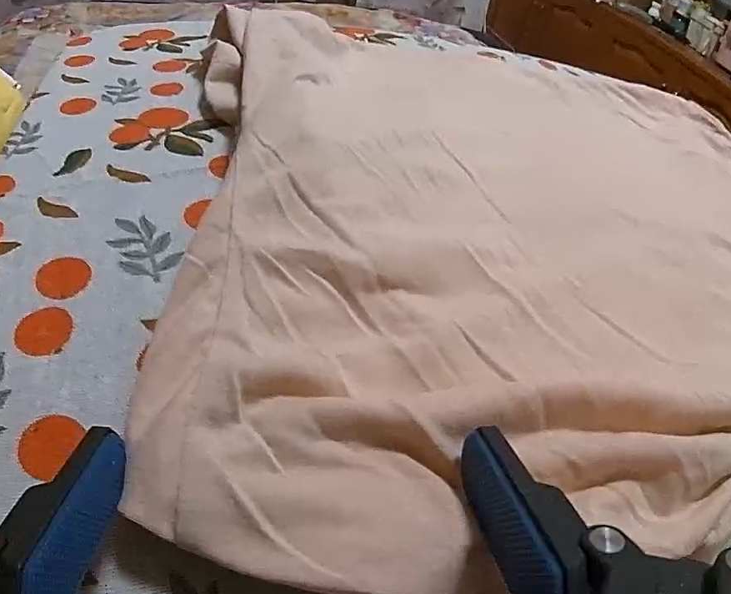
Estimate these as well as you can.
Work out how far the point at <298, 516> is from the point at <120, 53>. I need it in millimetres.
about 306 mm

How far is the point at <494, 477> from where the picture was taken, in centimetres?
about 9.8 cm

